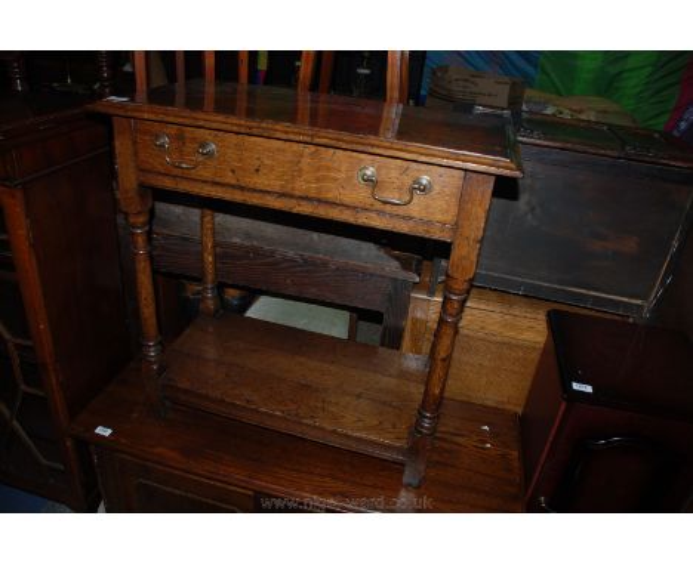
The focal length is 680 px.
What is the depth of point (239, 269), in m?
1.91
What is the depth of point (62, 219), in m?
1.56
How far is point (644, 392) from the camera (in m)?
1.45
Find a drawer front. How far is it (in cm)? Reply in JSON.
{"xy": [299, 172], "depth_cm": 130.2}
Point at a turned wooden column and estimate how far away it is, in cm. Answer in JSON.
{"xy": [449, 315], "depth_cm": 137.0}
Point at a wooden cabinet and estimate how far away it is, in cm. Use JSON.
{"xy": [285, 463], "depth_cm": 163.9}
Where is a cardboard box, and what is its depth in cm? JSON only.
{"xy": [474, 89], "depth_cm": 235.7}
